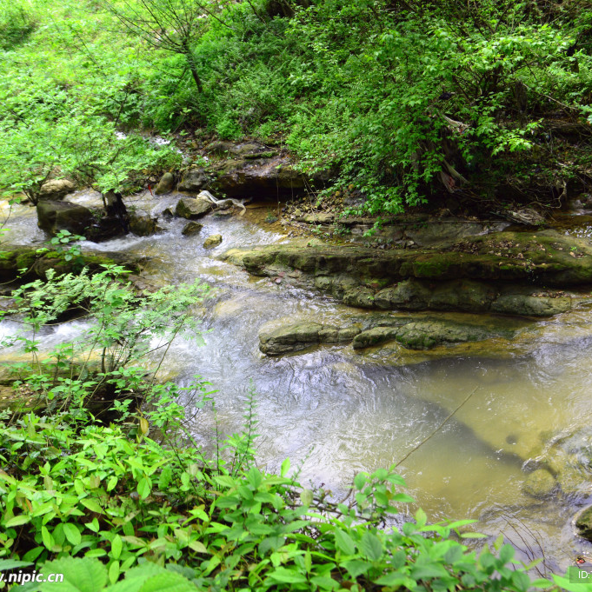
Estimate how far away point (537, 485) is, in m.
4.14
